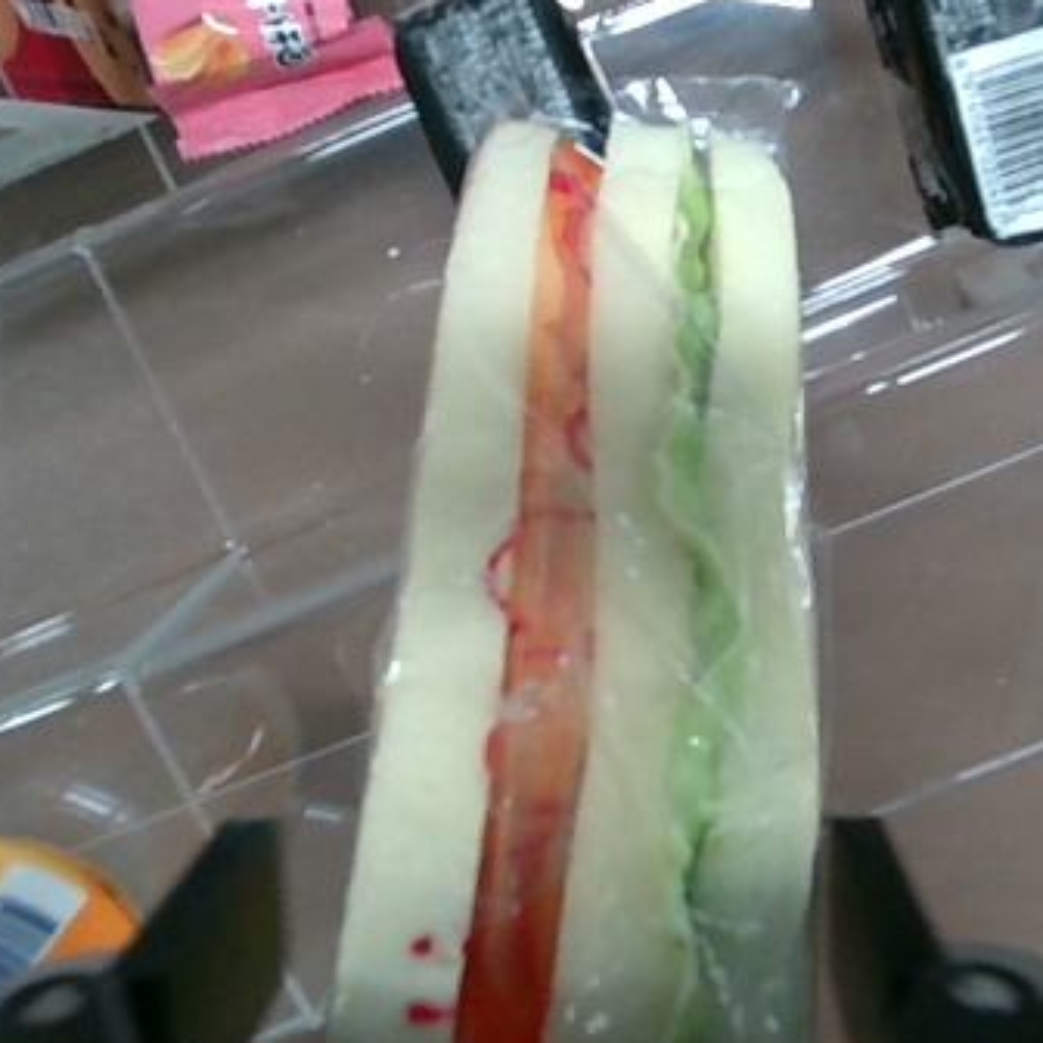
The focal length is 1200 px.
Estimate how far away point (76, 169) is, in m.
0.339
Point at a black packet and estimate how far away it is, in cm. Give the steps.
Position in the image: (510, 57)
Edges: (419, 114), (584, 50)
Apparent size = √((584 − 419)² + (114 − 50)²) = 177 px
Real size ≈ 2.9 cm
Distance = focal length × real size / apparent size = 1200 × 2.9 / 177 = 19.7 cm
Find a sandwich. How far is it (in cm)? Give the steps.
Position in the image: (594, 687)
Edges: (388, 646), (813, 651)
Apparent size = √((813 − 388)² + (651 − 646)²) = 425 px
Real size ≈ 4.9 cm
Distance = focal length × real size / apparent size = 1200 × 4.9 / 425 = 13.8 cm
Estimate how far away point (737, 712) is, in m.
0.135
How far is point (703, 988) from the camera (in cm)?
12.0
